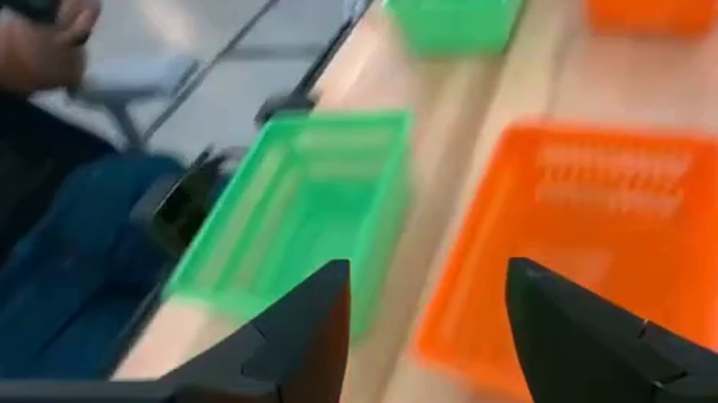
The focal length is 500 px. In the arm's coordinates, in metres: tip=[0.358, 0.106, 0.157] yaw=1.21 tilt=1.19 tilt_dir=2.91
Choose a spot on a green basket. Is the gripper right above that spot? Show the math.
Green basket: at (309, 211)
Where the gripper would land: below the image
Offset right in the image ≈ -0.114 m
Offset up in the image ≈ 0.193 m
Image right, in the arm's axes = (cos(yaw), sin(yaw)) = (cos(1.21), sin(1.21)) = (0.353, 0.936)
Image up, in the arm's axes = (-sin(yaw), cos(yaw)) = (-0.936, 0.353)
Move = offset right × image right + offset up × image up = -0.114 × (0.353, 0.936) + 0.193 × (-0.936, 0.353) = (-0.221, -0.039) m
New position = tip + move = (0.358, 0.106) + (-0.221, -0.039) = (0.137, 0.067) m
Length of the move = √((-0.221)² + (-0.039)²) = 0.224 m
Lined up (within 0.02 m)? 0.224 ≥ 0.02, so no
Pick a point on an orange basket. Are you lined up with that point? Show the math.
Orange basket: at (602, 202)
Where the gripper would land: below the image
Offset right in the image ≈ 0.079 m
Offset up in the image ≈ 0.142 m
Image right, in the arm's axes = (cos(yaw), sin(yaw)) = (cos(1.21), sin(1.21)) = (0.353, 0.936)
Image up, in the arm's axes = (-sin(yaw), cos(yaw)) = (-0.936, 0.353)
Move = offset right × image right + offset up × image up = 0.079 × (0.353, 0.936) + 0.142 × (-0.936, 0.353) = (-0.105, 0.124) m
New position = tip + move = (0.358, 0.106) + (-0.105, 0.124) = (0.253, 0.230) m
Length of the move = √((-0.105)² + 0.124²) = 0.162 m
Lined up (within 0.02 m)? 0.162 ≥ 0.02, so no
